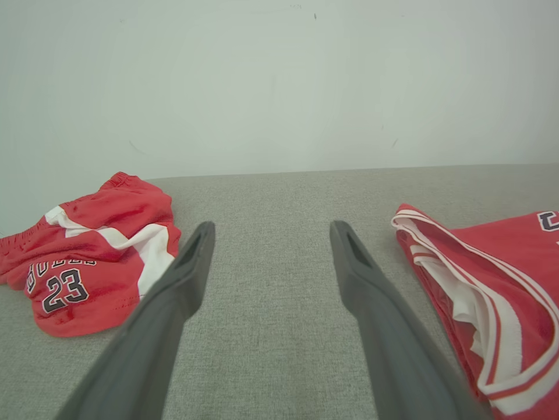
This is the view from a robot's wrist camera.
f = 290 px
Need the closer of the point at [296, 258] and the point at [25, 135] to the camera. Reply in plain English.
I'd say the point at [296, 258].
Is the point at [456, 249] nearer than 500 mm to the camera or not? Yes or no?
Yes
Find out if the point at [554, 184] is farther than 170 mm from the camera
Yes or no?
Yes
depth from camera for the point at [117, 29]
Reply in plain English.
I'd estimate 517 mm.
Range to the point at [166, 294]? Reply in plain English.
I'd estimate 72 mm.
